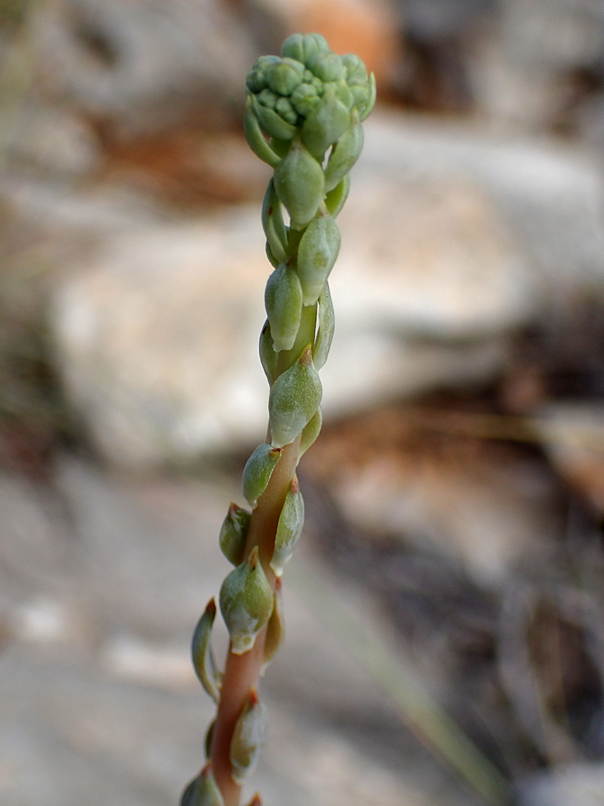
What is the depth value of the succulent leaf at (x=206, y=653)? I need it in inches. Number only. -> 4.4
